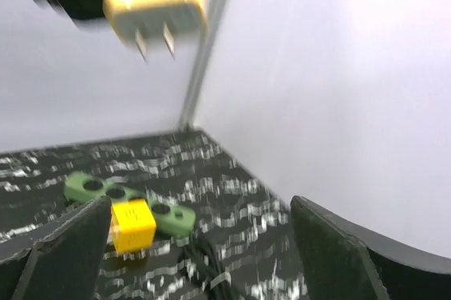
Q1. Euclidean distance, fingertips → the green power strip, in cm?
A1. 43.1 centimetres

Q2. fingertips to the yellow cube adapter located at (150, 4) under 20 centimetres? Answer yes or no.
A2. Yes

